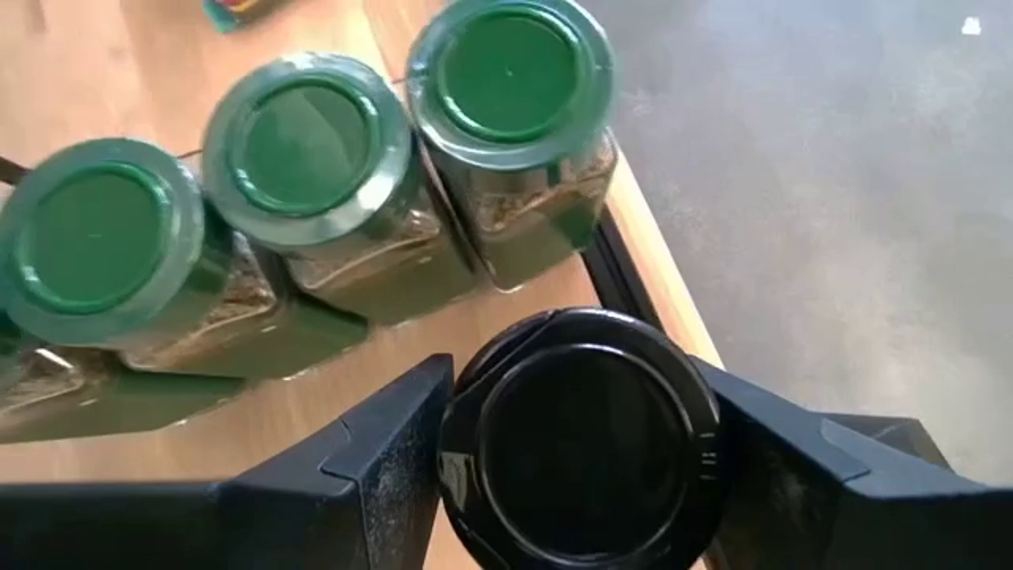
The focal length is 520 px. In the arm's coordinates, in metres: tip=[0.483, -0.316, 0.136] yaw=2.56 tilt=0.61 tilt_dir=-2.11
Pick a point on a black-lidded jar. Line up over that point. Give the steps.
Black-lidded jar: pixel (581, 482)
Where the gripper would land: (567, 378)
Error right in the picture ≈ 0.000 m
Error up in the picture ≈ -0.018 m
Picture right, in the arm's axes = (cos(yaw), sin(yaw)) = (cos(2.56), sin(2.56)) = (-0.836, 0.549)
Picture up, in the arm's axes = (-sin(yaw), cos(yaw)) = (-0.549, -0.836)
Move = error right × picture right + error up × picture up = 0.000 × (-0.836, 0.549) + (-0.018) × (-0.549, -0.836) = (0.010, 0.015) m
Target = tip + move = (0.483, -0.316) + (0.010, 0.015) = (0.493, -0.301) m
Distance to move = √(0.010² + 0.015²) = 0.018 m
Lined up to begin with (within 0.02 m)? 0.018 < 0.02, so yes
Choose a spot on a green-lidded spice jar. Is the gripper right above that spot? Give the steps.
Green-lidded spice jar: pixel (512, 56)
Where the gripper would land: (567, 378)
Error right in the picture ≈ -0.011 m
Error up in the picture ≈ 0.064 m
Picture right, in the arm's axes = (cos(yaw), sin(yaw)) = (cos(2.56), sin(2.56)) = (-0.836, 0.549)
Picture up, in the arm's axes = (-sin(yaw), cos(yaw)) = (-0.549, -0.836)
Move = error right × picture right + error up × picture up = -0.011 × (-0.836, 0.549) + 0.064 × (-0.549, -0.836) = (-0.026, -0.060) m
Target = tip + move = (0.483, -0.316) + (-0.026, -0.060) = (0.457, -0.376) m
Distance to move = √((-0.026)² + (-0.060)²) = 0.065 m
Lined up (within 0.02 m)? 0.065 ≥ 0.02, so no
